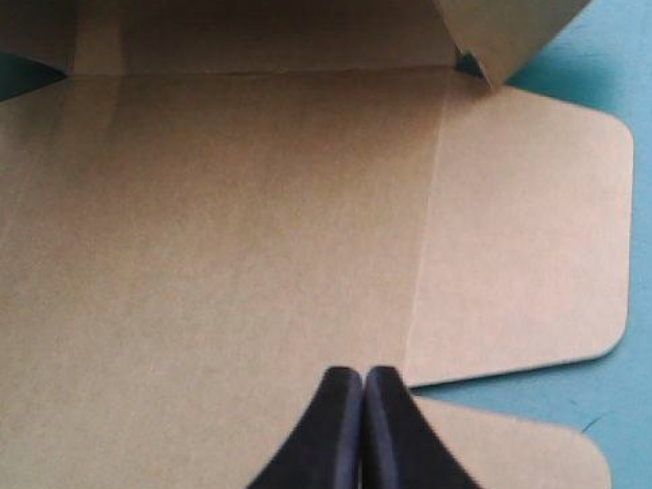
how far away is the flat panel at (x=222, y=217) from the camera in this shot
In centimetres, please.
38.5 centimetres.
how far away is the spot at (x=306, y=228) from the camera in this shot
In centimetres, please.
36.8 centimetres.
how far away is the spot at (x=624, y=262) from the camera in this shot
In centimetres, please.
32.0 centimetres.
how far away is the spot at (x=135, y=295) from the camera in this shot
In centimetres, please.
37.8 centimetres.
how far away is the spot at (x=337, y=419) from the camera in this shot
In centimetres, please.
9.7 centimetres.
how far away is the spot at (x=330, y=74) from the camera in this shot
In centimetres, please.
40.8 centimetres.
